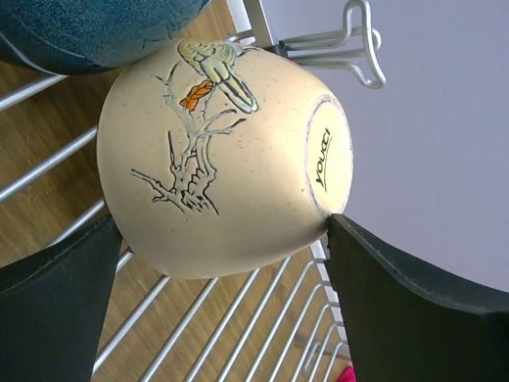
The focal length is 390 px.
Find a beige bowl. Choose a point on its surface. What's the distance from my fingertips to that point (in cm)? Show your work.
Where the fingertips would meet: pixel (222, 223), depth: about 14.9 cm
Beige bowl: pixel (226, 158), depth: about 11.6 cm
Ahead = object depth - fingertip depth = 11.6 - 14.9 = -3.3 cm
Right of the fingertips: about 0.2 cm
Down from the fingertips: about -2.4 cm
Straight-line distance = sqrt(ahead^2 + right^2 + down^2) = sqrt((-3.3)^2 + 0.2^2 + (-2.4)^2) = 4.1 cm
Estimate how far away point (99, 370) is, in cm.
18.5
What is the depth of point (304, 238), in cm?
13.0
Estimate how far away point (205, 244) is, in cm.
12.3
